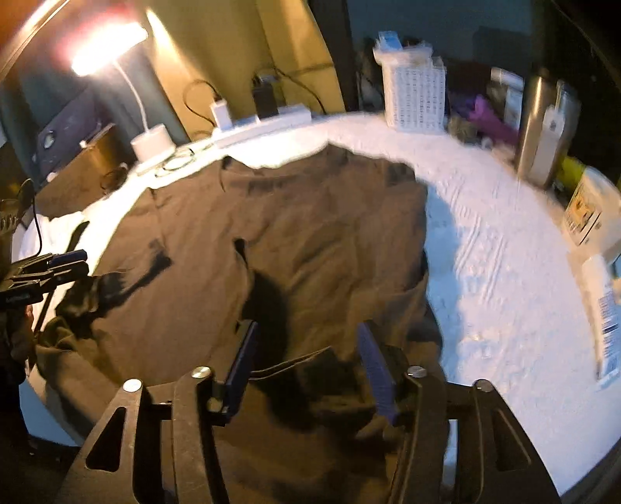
distance from camera to the spot at x=231, y=422: 12.6 centimetres
front-most of the spot at x=401, y=105, the spot at x=471, y=236: The spot at x=471, y=236
the spot at x=470, y=134 or the spot at x=283, y=124 in front: The spot at x=470, y=134
the spot at x=268, y=362 range from camera: 14.9 centimetres
estimated depth of the spot at x=337, y=415: 12.0 centimetres
